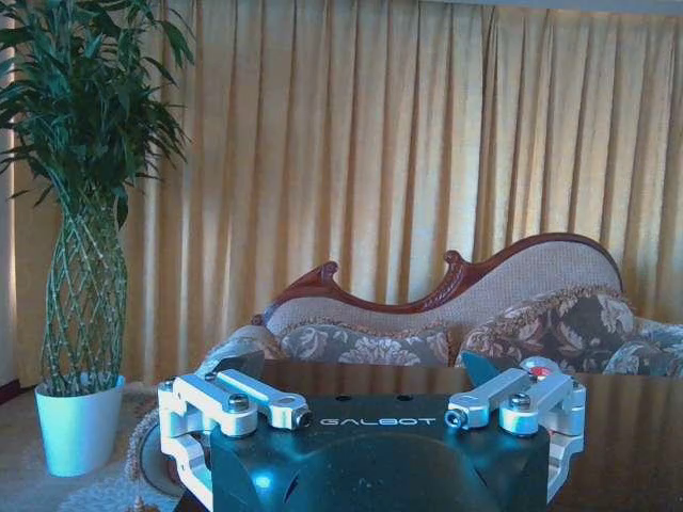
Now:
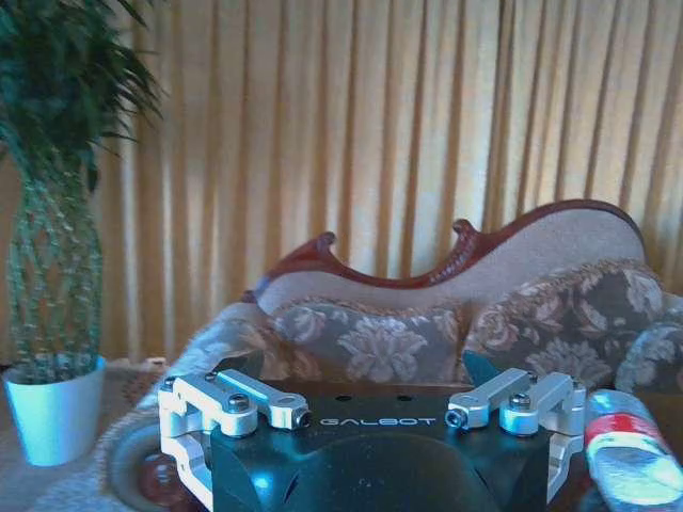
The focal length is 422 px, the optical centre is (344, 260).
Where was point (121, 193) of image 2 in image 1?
[143, 227]
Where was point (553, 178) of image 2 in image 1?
[537, 214]
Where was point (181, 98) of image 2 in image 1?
[201, 144]
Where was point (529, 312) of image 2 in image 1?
[513, 332]
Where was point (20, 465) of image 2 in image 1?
[44, 475]
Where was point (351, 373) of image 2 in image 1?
[351, 388]
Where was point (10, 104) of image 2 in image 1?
[59, 149]
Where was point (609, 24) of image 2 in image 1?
[581, 80]
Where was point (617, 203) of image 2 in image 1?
[597, 237]
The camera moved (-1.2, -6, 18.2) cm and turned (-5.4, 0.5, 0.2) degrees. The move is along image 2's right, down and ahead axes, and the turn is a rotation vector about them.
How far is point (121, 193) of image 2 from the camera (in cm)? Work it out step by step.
In image 1: (143, 227)
Lens distortion: small
Without the rotation = (143, 227) rotated by (5.4, -0.5, -0.2) degrees = (136, 187)
Parallax in x = 136 − 121 = 15 px
Pixels from centre = 136 − 344 = -208 px
Depth = (focal length × move right − pixels from centre × move ahead) / parallax = (422 × (-1.2) − (-208) × 18.2) / 15 = (-506.4 − (-3785.6)) / 15 = 3279.2 / 15 = 218.6 cm
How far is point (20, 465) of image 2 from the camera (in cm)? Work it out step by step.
In image 1: (44, 475)
Lens distortion: small
Without the rotation = (44, 475) rotated by (5.4, -0.5, -0.2) degrees = (52, 429)
Parallax in y = 429 − 465 = -36 px
Pixels from centre = 429 − 260 = 169 px
Depth = (focal length × move down − pixels from centre × move ahead) / parallax = (422 × (-6) − 169 × 18.2) / (-36) = (-2532 − 3075.8) / (-36) = -5607.8 / (-36) = 155.8 cm
